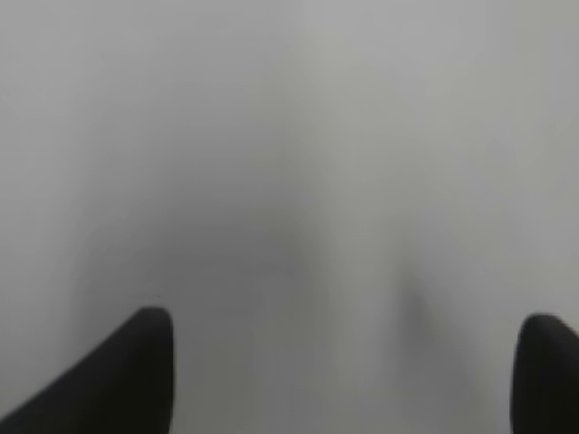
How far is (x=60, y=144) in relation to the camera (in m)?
0.24

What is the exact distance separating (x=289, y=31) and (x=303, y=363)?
121 mm

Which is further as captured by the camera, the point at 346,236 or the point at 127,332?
the point at 346,236

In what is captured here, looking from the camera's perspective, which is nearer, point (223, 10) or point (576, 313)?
point (576, 313)

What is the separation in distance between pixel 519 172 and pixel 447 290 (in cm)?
4.9

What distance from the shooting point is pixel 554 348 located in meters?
0.10

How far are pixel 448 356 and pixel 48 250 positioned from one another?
0.13 metres

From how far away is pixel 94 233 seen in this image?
0.22 meters

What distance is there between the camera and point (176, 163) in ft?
0.76

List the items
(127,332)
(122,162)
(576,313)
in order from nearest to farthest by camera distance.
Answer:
(127,332) < (576,313) < (122,162)

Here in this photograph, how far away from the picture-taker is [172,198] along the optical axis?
0.744 ft

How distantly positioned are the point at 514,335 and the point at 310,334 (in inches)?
2.37

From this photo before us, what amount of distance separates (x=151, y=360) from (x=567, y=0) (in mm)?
216

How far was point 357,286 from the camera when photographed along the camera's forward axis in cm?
21.1

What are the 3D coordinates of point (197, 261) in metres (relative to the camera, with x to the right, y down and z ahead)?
(-0.028, 0.014, 0.218)

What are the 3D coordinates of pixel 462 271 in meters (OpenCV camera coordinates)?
(0.053, 0.017, 0.211)

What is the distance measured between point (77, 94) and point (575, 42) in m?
0.18

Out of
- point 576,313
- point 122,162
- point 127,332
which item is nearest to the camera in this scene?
point 127,332

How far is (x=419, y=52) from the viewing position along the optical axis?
0.24m

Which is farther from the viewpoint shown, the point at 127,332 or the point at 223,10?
the point at 223,10

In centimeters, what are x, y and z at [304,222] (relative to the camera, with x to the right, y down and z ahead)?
(0.5, 0.2, 22.1)

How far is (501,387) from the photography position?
19.7 cm

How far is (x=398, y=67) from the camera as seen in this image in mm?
242
